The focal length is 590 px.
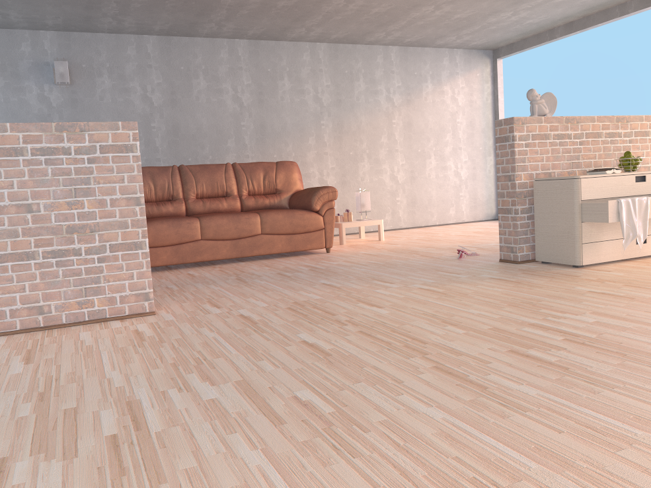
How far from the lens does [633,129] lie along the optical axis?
463 centimetres

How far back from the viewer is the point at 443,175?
8.29m

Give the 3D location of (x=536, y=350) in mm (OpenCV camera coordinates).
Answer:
(771, 389, 2141)

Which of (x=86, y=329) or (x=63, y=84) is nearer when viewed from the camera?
(x=86, y=329)

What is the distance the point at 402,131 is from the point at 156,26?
11.2 ft

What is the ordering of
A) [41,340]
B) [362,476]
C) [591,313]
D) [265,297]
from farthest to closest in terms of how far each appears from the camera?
1. [265,297]
2. [41,340]
3. [591,313]
4. [362,476]

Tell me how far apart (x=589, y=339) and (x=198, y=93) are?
18.6 feet

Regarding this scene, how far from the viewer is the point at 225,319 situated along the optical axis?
2996 mm

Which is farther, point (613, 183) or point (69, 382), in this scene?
point (613, 183)

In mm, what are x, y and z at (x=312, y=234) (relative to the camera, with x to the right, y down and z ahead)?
(-128, -89, 5662)

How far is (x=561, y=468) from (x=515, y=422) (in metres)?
0.26

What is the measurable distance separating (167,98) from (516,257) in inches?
174

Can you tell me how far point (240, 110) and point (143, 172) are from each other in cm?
176

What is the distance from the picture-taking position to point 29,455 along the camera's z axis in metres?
1.51

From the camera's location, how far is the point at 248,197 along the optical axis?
19.8 ft

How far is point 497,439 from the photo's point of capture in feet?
4.70

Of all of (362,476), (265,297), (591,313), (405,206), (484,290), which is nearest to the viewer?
(362,476)

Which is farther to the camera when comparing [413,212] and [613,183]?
[413,212]

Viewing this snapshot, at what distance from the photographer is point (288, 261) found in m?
5.26

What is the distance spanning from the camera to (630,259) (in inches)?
162

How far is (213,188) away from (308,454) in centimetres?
478

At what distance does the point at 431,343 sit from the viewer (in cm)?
232

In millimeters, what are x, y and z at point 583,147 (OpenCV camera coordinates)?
(1960, -732, 4437)
